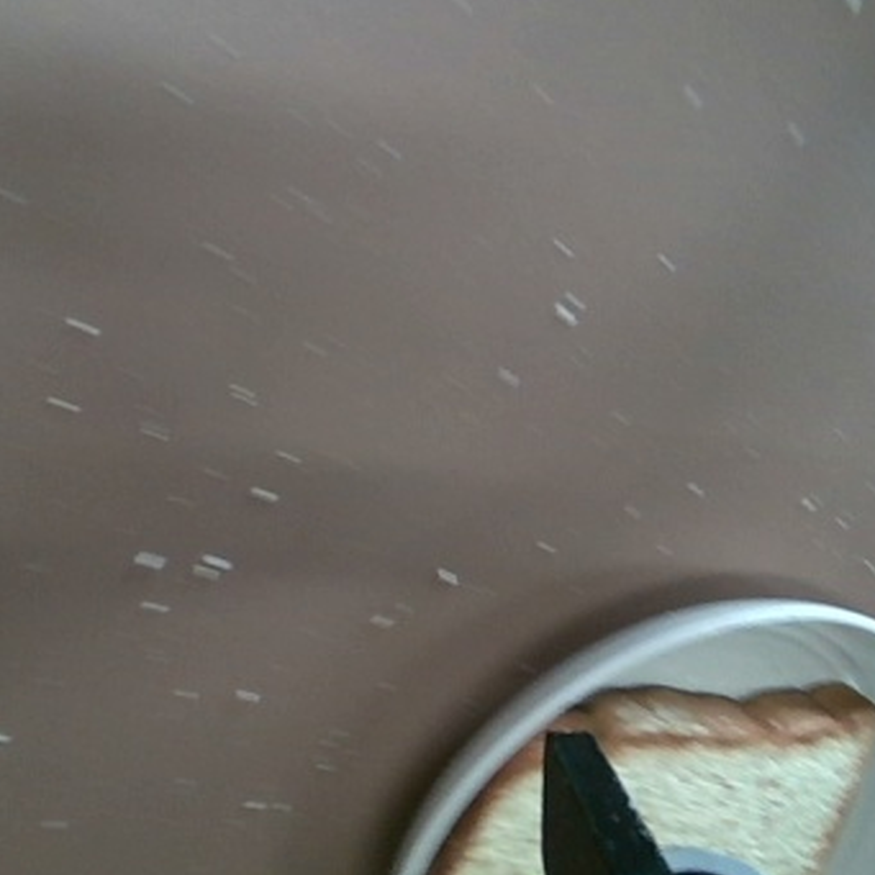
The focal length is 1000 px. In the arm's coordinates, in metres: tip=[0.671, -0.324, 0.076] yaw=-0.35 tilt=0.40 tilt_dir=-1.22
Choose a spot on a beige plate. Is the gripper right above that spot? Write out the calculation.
Beige plate: pixel (732, 647)
Spot straight below the gripper: (180, 510)
Gap right in the picture ≈ 0.157 m
Gap up in the picture ≈ -0.067 m
Picture right, in the arm's axes = (cos(yaw), sin(yaw)) = (cos(-0.35), sin(-0.35)) = (0.939, -0.343)
Picture up, in the arm's axes = (-sin(yaw), cos(yaw)) = (0.343, 0.939)
Move = gap right · picture right + gap up · picture up = 0.157 · (0.939, -0.343) + (-0.067) · (0.343, 0.939) = (0.124, -0.117) m
Goal = tip + move = (0.671, -0.324) + (0.124, -0.117) = (0.795, -0.441) m
Length of the move = √(0.124² + (-0.117)²) = 0.170 m
Lined up (within 0.02 m)? 0.170 ≥ 0.02, so no
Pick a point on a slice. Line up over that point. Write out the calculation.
Slice: pixel (750, 778)
Spot straight below the gripper: (180, 510)
Gap right in the picture ≈ 0.158 m
Gap up in the picture ≈ -0.103 m
Picture right, in the arm's axes = (cos(yaw), sin(yaw)) = (cos(-0.35), sin(-0.35)) = (0.939, -0.343)
Picture up, in the arm's axes = (-sin(yaw), cos(yaw)) = (0.343, 0.939)
Move = gap right · picture right + gap up · picture up = 0.158 · (0.939, -0.343) + (-0.103) · (0.343, 0.939) = (0.113, -0.151) m
Goal = tip + move = (0.671, -0.324) + (0.113, -0.151) = (0.784, -0.475) m
Length of the move = √(0.113² + (-0.151)²) = 0.189 m
Lined up already (within 0.02 m)? 0.189 ≥ 0.02, so no
